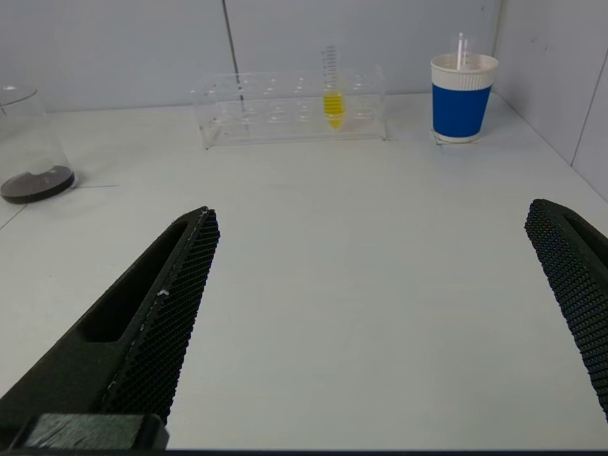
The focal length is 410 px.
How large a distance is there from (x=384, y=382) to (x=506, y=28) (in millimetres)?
568

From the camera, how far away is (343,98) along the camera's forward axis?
0.51 metres

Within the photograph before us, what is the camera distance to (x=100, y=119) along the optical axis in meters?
0.68

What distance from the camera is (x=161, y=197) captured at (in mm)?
455

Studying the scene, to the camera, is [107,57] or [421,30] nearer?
[421,30]

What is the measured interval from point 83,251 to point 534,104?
544 mm

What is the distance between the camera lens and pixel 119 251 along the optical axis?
0.38 meters

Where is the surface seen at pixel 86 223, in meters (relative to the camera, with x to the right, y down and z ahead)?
(-0.214, -0.005, 0.426)

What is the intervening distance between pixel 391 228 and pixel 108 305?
0.31 m

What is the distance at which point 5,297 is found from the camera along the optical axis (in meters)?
0.35

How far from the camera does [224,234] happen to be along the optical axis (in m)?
0.39

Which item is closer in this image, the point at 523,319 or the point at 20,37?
the point at 523,319

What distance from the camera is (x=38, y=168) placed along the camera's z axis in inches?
18.17

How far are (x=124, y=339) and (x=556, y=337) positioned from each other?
0.885 feet

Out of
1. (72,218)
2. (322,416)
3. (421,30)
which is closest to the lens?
(322,416)

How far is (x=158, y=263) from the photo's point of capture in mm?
104

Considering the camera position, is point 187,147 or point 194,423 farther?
point 187,147

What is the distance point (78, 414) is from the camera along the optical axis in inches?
2.64

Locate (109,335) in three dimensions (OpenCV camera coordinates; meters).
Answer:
(-0.041, 0.023, 0.090)

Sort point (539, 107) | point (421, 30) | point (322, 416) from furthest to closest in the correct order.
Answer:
point (421, 30) > point (539, 107) > point (322, 416)

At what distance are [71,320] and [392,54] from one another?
1.826 ft

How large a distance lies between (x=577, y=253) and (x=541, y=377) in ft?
0.62

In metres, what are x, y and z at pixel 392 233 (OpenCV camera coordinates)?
(0.080, 0.005, 0.364)
